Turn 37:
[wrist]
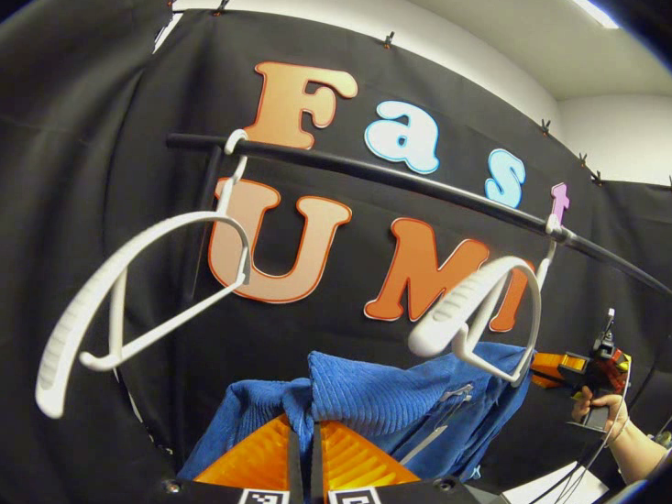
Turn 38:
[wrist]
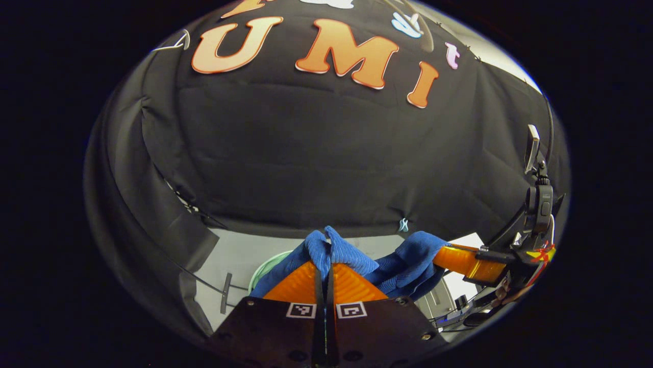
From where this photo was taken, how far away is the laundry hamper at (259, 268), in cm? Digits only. 39.7
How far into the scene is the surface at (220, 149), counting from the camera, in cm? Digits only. 53.9
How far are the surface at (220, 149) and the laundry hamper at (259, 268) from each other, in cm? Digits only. 51.9
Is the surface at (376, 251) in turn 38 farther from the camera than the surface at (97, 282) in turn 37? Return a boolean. True
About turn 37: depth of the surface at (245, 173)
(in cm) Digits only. 61.7
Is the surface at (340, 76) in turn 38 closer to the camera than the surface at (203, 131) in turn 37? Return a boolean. True
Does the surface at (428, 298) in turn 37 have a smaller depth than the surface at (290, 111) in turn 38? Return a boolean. False
